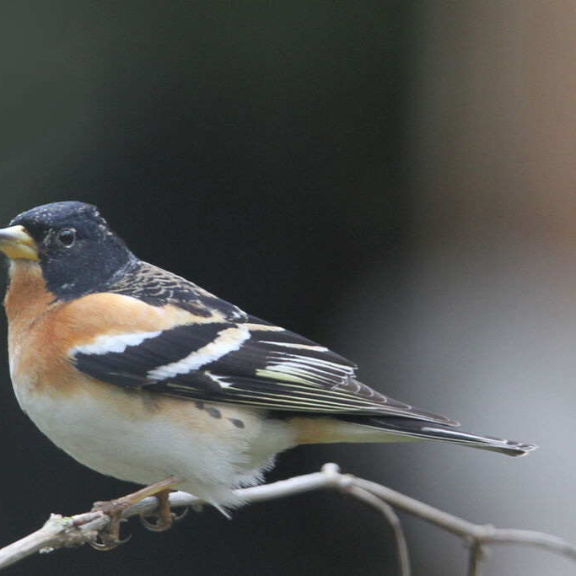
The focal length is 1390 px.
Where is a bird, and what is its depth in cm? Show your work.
Location: (175, 369)
Endpoints: (7, 300), (525, 452)
Size in pixels = √((525 − 7)² + (452 − 300)²) = 540 px
Physical size ≈ 12.8 cm
Depth = focal length × physical size / size in pixels = 1390 × 12.8 / 540 = 32.9 cm
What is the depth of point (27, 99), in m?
0.373
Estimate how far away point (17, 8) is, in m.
0.432
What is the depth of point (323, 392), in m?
0.322
